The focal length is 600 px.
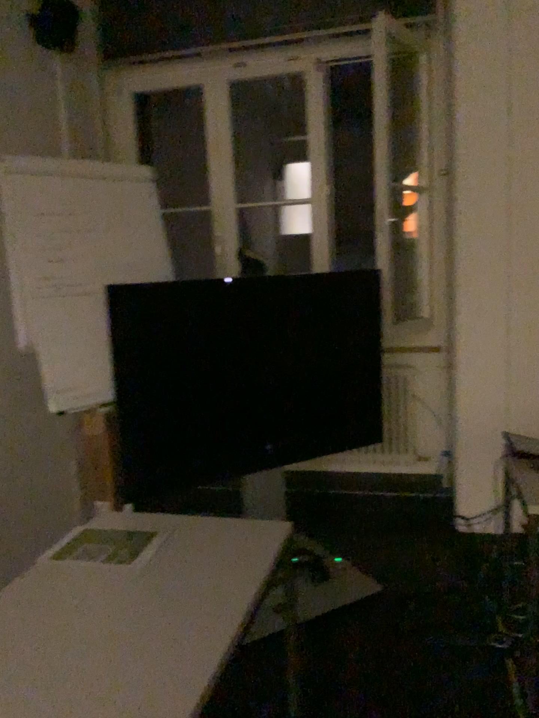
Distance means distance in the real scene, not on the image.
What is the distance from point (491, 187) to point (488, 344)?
75cm

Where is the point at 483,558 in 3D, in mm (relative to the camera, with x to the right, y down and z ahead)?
(1008, 974, 2832)

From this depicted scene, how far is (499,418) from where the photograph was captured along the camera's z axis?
9.90 feet

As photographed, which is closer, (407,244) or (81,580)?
(81,580)

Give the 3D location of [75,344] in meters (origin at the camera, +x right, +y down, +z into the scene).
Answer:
(-0.81, -0.03, 2.55)

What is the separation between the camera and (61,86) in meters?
3.19

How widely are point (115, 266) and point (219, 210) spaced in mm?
1173

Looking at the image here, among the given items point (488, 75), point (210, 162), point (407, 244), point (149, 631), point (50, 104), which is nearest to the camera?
point (149, 631)

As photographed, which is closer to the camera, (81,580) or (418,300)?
(81,580)

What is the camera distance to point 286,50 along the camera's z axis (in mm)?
3455

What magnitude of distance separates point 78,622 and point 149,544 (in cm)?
34

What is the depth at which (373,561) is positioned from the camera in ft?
9.41

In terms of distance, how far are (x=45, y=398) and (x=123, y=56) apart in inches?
85.3

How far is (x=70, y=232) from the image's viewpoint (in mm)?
2590

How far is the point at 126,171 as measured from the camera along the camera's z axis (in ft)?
9.20

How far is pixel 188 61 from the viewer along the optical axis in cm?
360

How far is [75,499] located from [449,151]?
9.03ft

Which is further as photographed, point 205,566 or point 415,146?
point 415,146

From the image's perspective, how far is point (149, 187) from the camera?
114 inches

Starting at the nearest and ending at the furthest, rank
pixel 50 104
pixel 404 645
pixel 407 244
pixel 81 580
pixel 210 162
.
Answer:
pixel 81 580 → pixel 404 645 → pixel 50 104 → pixel 407 244 → pixel 210 162

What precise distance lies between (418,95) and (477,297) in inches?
49.7

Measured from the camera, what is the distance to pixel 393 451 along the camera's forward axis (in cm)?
363

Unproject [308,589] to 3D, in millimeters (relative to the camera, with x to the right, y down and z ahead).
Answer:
(177, 1038, 2627)
